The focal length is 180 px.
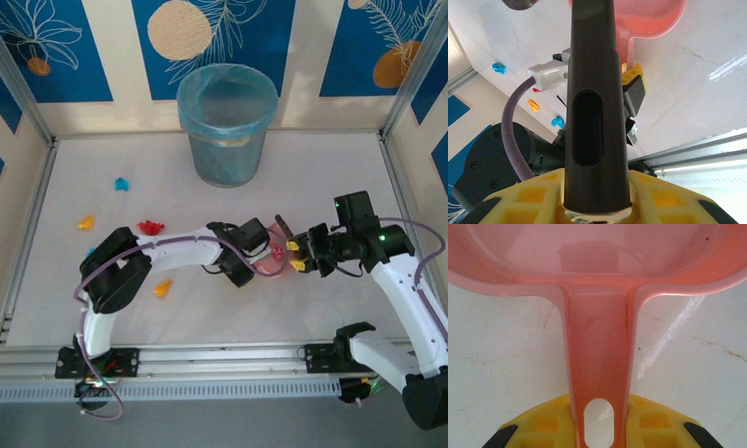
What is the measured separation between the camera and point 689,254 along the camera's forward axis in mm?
91

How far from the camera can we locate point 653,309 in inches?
3.80

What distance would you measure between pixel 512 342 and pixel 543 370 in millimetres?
22

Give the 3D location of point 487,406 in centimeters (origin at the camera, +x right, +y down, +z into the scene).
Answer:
(-6.3, 4.0, 10.4)

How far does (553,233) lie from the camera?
0.284ft

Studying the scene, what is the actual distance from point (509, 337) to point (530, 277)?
33 mm

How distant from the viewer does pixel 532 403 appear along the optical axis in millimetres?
105

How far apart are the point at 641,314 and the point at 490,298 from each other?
7.8 centimetres

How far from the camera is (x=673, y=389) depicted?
0.354 ft

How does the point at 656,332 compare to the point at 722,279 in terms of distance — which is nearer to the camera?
the point at 722,279

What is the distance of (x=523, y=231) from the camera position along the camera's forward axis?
86mm

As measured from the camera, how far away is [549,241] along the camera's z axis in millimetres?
87

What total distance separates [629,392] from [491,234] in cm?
9.6

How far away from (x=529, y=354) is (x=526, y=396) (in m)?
0.026

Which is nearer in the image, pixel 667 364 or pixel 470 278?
pixel 470 278

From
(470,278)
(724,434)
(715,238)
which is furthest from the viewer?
(724,434)

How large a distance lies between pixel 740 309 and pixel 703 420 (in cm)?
7.0

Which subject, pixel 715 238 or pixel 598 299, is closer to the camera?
pixel 598 299

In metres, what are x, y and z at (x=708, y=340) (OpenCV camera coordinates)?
(0.062, 0.003, 0.102)

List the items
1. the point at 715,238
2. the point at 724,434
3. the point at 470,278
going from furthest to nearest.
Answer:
1. the point at 724,434
2. the point at 715,238
3. the point at 470,278

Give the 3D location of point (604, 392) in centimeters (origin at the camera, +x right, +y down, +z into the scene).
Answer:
(0.3, 2.4, 7.6)

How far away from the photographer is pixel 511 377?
3.98 inches

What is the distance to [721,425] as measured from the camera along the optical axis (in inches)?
4.54
